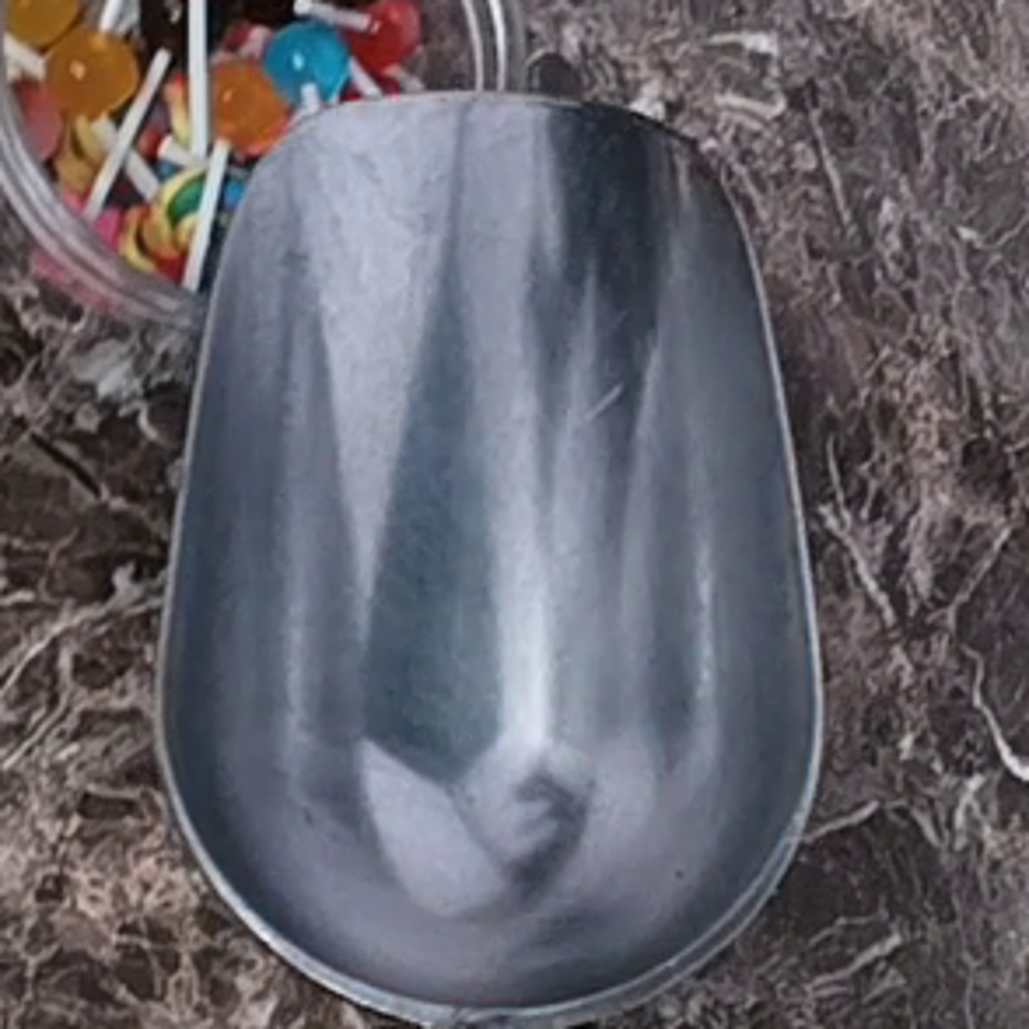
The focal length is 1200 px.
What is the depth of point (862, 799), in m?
0.327
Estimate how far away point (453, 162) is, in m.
0.134
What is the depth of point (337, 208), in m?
0.131
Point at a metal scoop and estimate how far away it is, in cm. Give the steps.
Position in the image: (491, 677)
Endpoints: (162, 700), (817, 700)
Size in the image = 817 - 162 = 655 px
Real size ~ 5.9 cm
Distance = focal length * real size / size in the image = 1200 * 5.9 / 655 = 10.8 cm
